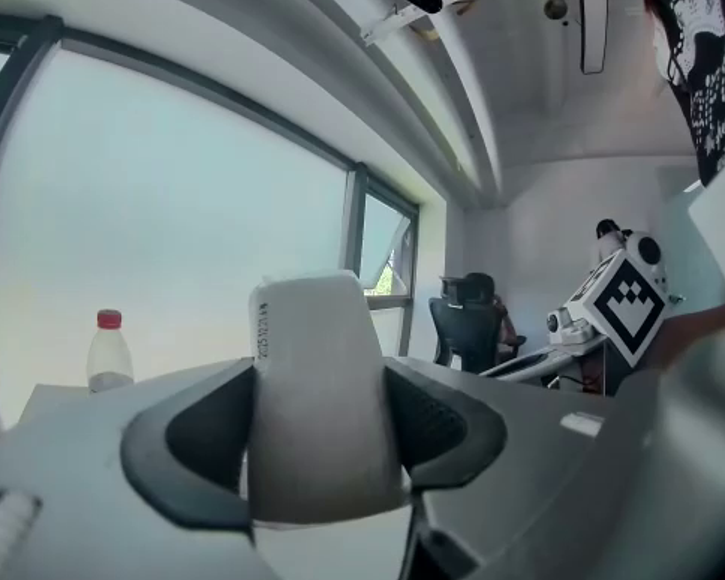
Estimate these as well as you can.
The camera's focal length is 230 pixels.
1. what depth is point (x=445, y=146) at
136.8 centimetres
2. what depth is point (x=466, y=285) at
141.6 centimetres
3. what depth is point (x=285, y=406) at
9.5 centimetres
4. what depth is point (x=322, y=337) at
10.1 centimetres
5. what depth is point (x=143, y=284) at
53.7 centimetres
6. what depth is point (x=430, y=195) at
176.3 centimetres
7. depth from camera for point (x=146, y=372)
57.0 centimetres
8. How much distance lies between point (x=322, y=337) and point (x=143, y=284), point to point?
82.1 centimetres
